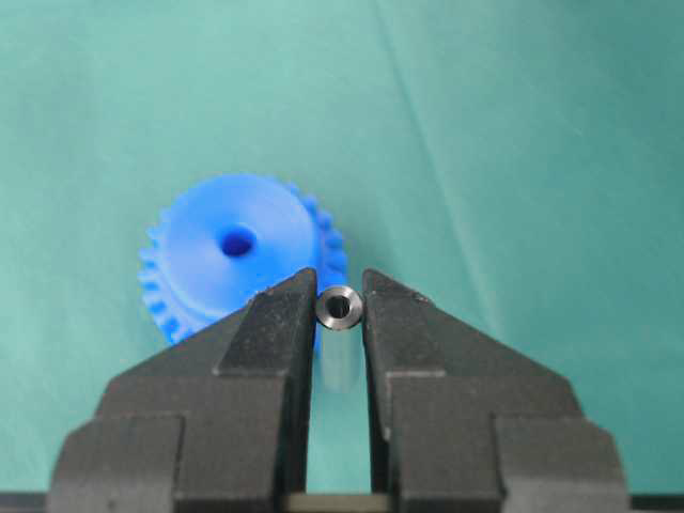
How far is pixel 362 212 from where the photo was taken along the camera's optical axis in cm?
31.0

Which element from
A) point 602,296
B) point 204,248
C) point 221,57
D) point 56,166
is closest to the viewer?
point 204,248

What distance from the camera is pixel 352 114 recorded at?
13.19 inches

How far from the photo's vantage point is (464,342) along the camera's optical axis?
10.8cm

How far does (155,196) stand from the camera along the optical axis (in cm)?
31.4

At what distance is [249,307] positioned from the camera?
123 millimetres

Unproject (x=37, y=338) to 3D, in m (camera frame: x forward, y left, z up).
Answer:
(0.283, 0.122, -0.029)

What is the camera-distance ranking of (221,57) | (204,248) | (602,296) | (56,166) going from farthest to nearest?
(221,57) > (56,166) > (602,296) > (204,248)

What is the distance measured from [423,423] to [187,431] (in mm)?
29

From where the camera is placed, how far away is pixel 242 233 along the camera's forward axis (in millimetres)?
259

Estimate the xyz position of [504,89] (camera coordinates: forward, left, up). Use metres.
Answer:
(0.342, -0.082, 0.088)

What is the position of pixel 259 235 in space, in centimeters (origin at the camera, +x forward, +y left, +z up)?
(25.5, 2.9, 1.1)

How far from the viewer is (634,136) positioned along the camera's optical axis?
329 millimetres

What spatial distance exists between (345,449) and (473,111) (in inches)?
6.83

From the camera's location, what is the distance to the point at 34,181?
1.040 feet

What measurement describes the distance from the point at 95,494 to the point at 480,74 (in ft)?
1.02

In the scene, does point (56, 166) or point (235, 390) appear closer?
point (235, 390)

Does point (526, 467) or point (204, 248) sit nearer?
point (526, 467)

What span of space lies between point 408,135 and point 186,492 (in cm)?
27.1

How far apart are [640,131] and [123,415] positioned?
12.25 inches

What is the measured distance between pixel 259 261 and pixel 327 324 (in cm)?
11.2

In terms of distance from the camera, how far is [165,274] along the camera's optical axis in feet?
0.81
